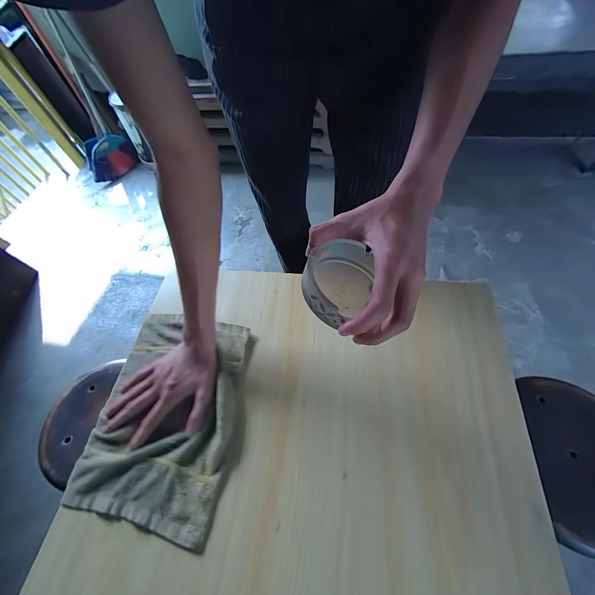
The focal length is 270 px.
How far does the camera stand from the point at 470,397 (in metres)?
0.377

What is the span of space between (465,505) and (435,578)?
0.081 meters

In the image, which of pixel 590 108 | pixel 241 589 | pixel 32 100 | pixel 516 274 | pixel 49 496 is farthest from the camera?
pixel 32 100

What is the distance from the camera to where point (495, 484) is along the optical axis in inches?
12.83

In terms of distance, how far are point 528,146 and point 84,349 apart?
6.956 feet

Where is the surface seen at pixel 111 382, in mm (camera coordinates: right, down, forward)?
(-403, 184, 584)

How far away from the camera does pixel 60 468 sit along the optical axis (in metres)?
0.497

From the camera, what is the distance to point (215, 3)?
34.7 centimetres

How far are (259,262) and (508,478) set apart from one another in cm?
111.1

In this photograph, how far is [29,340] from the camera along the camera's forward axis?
1.088 meters

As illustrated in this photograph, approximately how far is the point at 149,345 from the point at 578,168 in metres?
1.930

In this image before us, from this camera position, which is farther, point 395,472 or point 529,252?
point 529,252

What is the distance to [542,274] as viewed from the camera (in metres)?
1.083

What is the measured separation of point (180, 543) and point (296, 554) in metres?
0.140

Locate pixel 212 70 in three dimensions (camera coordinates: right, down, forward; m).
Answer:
(-0.132, -0.352, 0.418)

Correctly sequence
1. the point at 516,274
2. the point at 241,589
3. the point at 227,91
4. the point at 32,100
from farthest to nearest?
the point at 32,100 > the point at 516,274 > the point at 227,91 > the point at 241,589

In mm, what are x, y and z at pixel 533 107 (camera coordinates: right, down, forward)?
(1347, -1084, 1537)

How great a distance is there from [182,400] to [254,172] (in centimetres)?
41.8

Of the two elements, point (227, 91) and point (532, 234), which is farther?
point (532, 234)

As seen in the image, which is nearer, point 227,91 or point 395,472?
point 395,472

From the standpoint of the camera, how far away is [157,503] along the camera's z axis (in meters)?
0.344

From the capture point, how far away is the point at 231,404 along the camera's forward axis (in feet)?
1.284

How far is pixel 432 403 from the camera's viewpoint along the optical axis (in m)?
0.379
